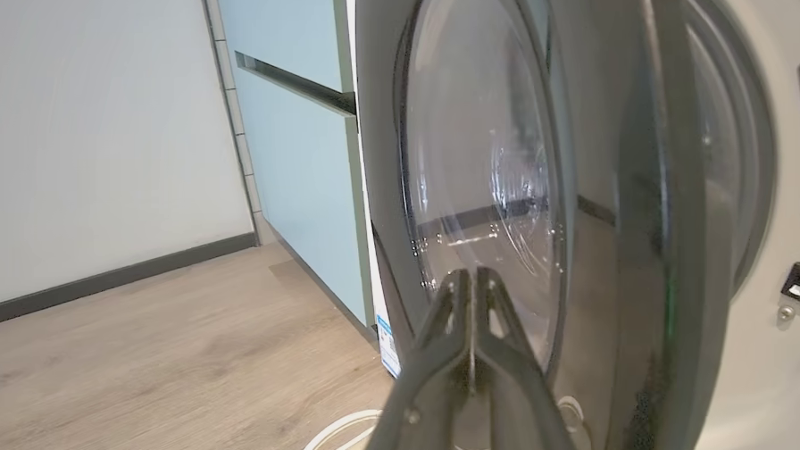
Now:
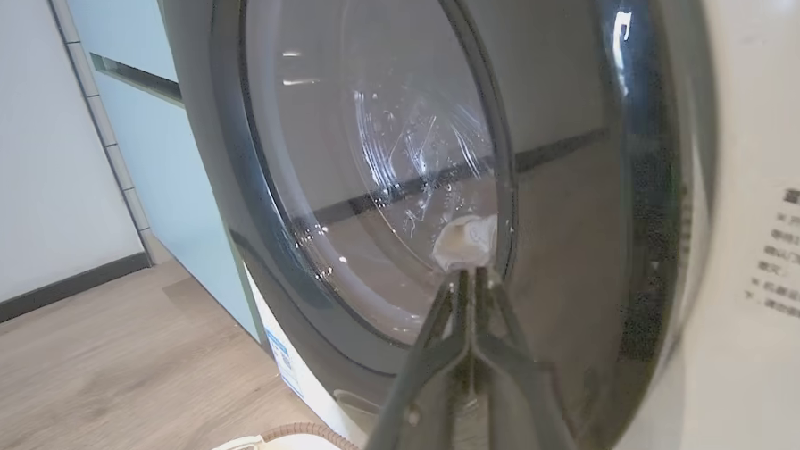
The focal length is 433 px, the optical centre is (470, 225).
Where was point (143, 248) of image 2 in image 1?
[253, 229]
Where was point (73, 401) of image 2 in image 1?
[196, 359]
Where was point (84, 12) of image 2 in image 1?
[239, 17]
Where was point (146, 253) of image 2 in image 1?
[256, 233]
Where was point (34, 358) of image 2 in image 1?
[160, 317]
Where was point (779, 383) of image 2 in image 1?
out of view
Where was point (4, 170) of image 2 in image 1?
[150, 149]
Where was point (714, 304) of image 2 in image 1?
out of view
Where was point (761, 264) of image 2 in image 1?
out of view
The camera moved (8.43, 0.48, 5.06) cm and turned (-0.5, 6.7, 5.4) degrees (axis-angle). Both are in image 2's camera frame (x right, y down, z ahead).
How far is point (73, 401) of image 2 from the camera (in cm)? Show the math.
Match in image 1: (196, 359)
Lens distortion: too large to triangulate
Estimated depth ≈ 71.8 cm
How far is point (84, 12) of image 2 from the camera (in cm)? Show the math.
Match in image 1: (239, 17)
Lens distortion: too large to triangulate
Estimated depth ≈ 69.8 cm
